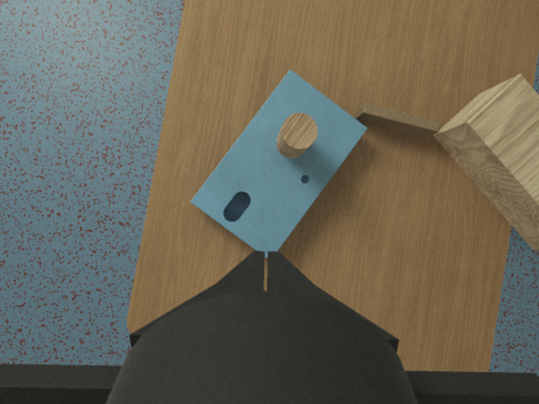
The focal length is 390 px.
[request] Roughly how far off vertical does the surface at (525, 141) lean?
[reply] roughly 90°
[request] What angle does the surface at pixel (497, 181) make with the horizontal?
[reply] roughly 90°
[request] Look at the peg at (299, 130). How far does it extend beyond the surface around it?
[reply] roughly 4.8cm
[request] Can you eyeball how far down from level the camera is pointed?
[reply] roughly 87°
